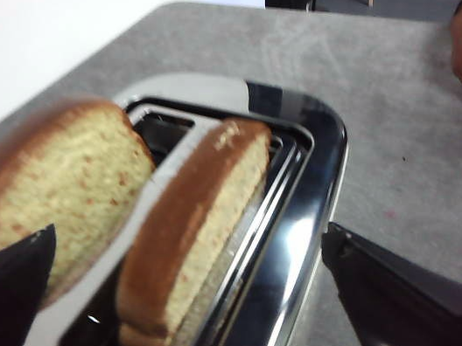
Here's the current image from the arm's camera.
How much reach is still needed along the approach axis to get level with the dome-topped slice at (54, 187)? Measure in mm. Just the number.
51

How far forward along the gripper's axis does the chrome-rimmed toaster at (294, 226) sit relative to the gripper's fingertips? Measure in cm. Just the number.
4

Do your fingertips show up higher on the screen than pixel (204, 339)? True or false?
True.

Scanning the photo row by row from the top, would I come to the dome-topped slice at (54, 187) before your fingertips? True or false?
True.

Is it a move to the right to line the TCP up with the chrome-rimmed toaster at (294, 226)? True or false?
True.

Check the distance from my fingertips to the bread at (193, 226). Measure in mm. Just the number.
4

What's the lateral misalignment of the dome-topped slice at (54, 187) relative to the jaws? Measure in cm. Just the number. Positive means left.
6

